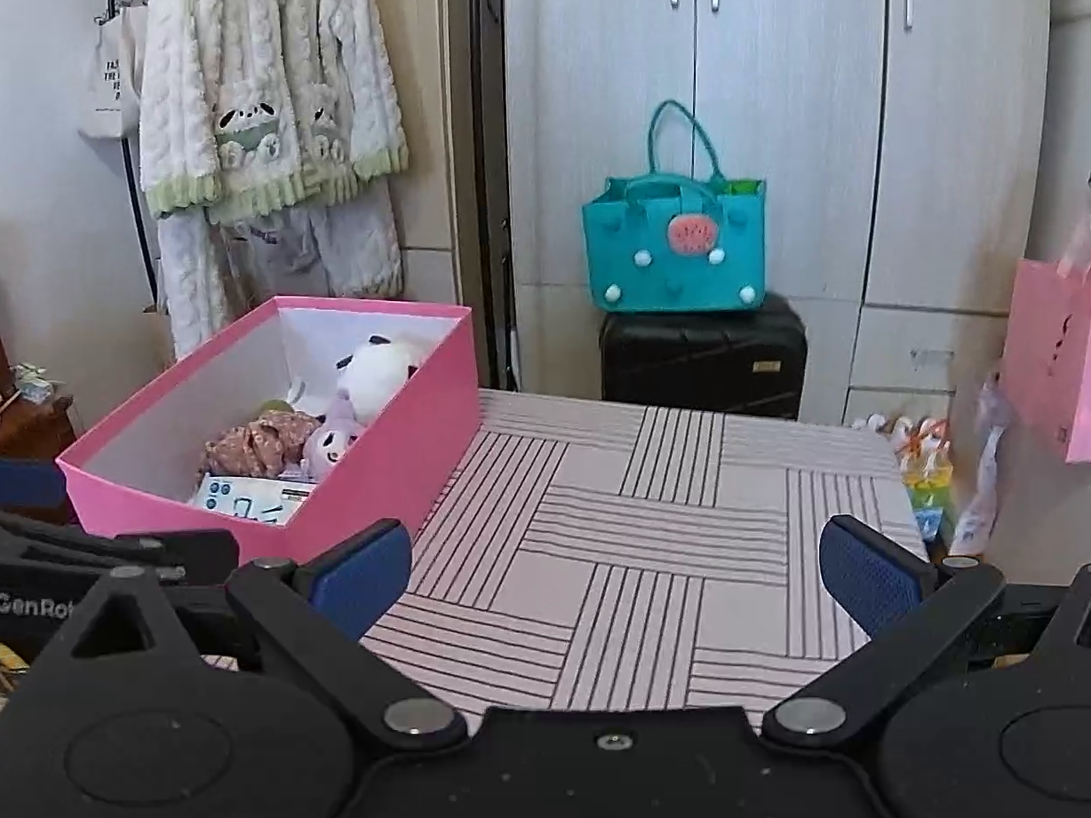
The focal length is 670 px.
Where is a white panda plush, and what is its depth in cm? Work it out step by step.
Pixel: (377, 371)
Endpoints: (349, 399), (398, 341)
Size in pixels = √((398 - 349)² + (399 - 341)²) = 76 px
Actual size ≈ 6.1 cm
Depth = focal length × actual size / size in pixels = 670 × 6.1 / 76 = 53.8 cm
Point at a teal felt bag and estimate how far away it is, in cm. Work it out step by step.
Pixel: (672, 242)
Endpoints: (584, 206), (764, 206)
Size in pixels = 764 - 584 = 180 px
Actual size ≈ 29.5 cm
Depth = focal length × actual size / size in pixels = 670 × 29.5 / 180 = 109.8 cm
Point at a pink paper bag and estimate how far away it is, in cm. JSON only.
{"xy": [1067, 307], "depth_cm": 87.3}
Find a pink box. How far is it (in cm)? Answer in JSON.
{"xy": [130, 472], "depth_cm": 38.2}
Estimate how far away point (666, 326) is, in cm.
112.4
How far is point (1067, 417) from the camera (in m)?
0.823
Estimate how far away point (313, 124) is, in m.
1.088
